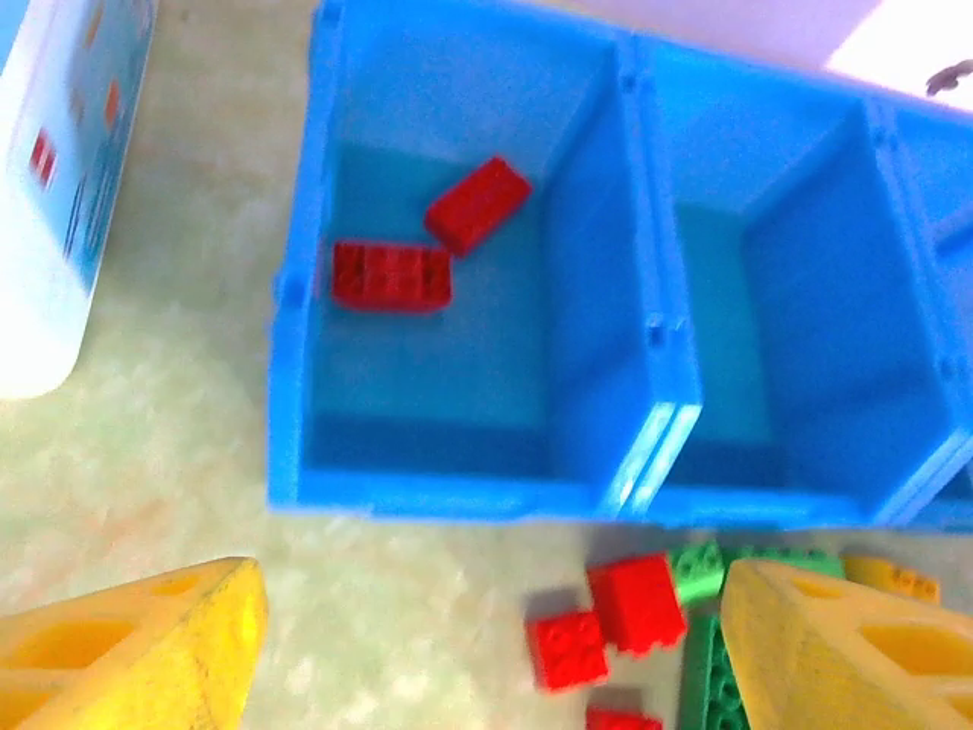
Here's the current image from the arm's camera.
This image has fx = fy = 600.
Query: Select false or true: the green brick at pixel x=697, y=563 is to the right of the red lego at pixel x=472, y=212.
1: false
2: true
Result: 2
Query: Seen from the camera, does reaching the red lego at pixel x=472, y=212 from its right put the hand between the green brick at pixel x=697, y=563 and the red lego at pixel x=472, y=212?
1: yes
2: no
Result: 1
